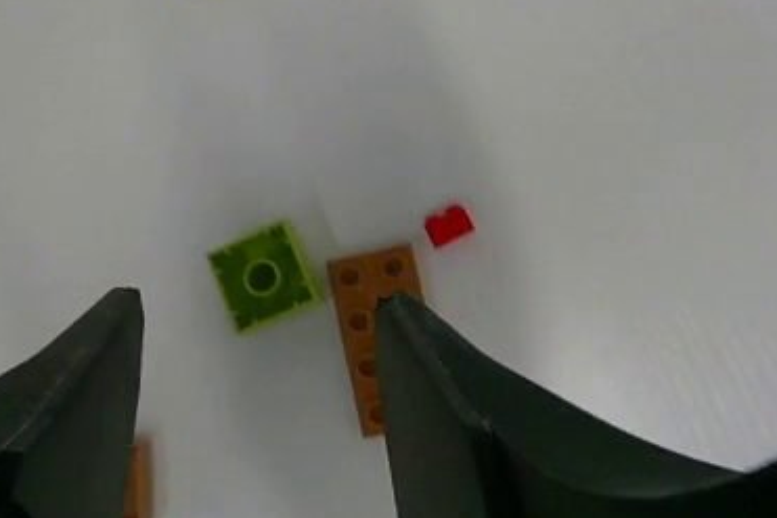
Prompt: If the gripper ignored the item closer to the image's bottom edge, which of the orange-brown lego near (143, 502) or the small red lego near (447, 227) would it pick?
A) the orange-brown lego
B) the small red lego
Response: B

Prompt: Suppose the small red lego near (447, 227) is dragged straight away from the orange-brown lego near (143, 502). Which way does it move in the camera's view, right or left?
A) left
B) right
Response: B

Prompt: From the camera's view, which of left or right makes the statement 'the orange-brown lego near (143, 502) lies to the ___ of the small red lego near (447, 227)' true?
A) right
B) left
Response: B

